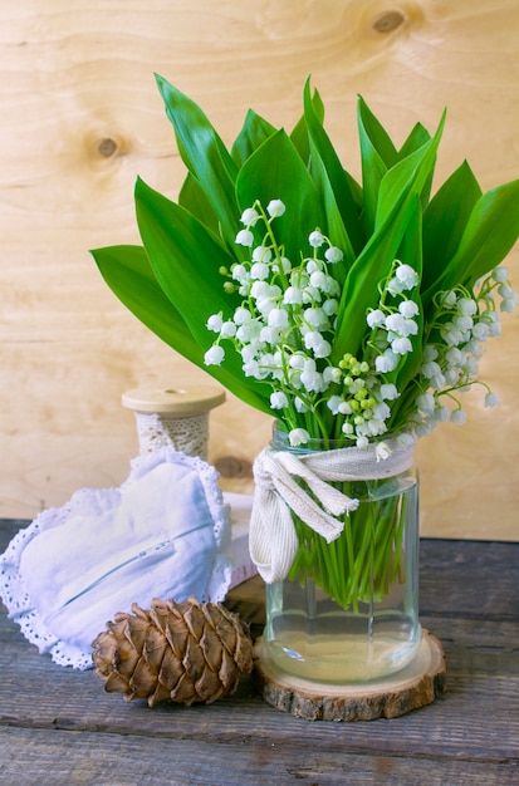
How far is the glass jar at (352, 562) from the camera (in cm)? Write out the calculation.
Opposite edges: (342, 483), (342, 683)
Real size ≈ 13.4 cm
Size in pixels = 683 - 483 = 200 px
Focal length ≈ 880 px
Depth = focal length * real size / size in pixels = 880 * 13.4 / 200 = 59.0 cm
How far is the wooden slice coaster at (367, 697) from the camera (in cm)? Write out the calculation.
Opposite edges: (258, 679), (445, 672)
Real size ≈ 12.3 cm
Size in pixels = sqrt((445 - 258)^2 + (679 - 672)^2) = 187 px
Depth = focal length * real size / size in pixels = 880 * 12.3 / 187 = 57.9 cm
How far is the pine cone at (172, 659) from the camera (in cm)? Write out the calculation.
Opposite edges: (92, 653), (253, 653)
Real size ≈ 10.6 cm
Size in pixels = 253 - 92 = 161 px
Depth = focal length * real size / size in pixels = 880 * 10.6 / 161 = 57.9 cm
